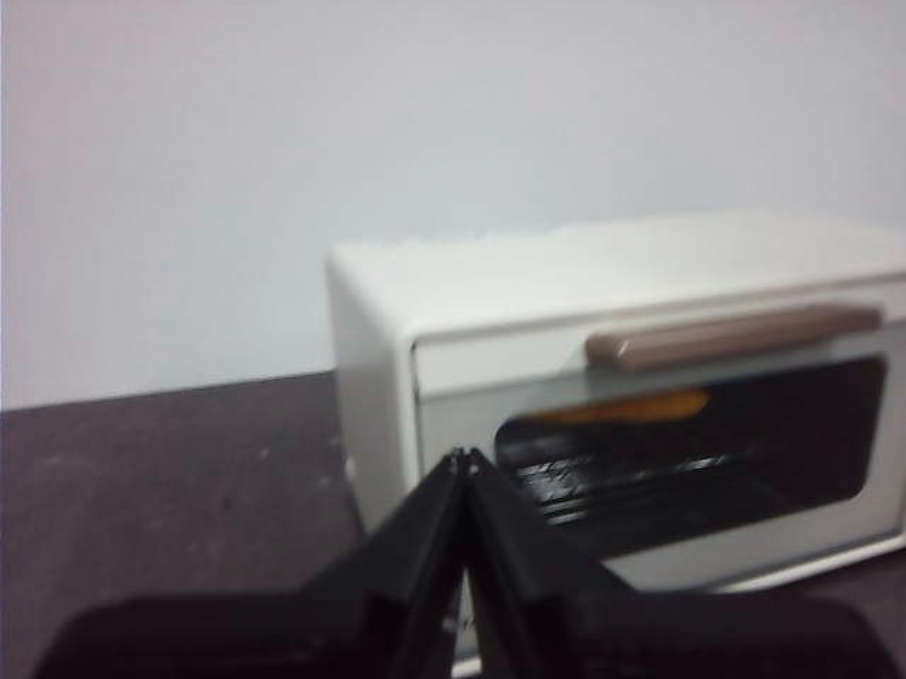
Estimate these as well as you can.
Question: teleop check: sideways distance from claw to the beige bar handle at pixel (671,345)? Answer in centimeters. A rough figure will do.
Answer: right by 8 cm

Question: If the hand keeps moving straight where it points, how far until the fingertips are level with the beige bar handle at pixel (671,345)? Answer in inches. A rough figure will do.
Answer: 5 in

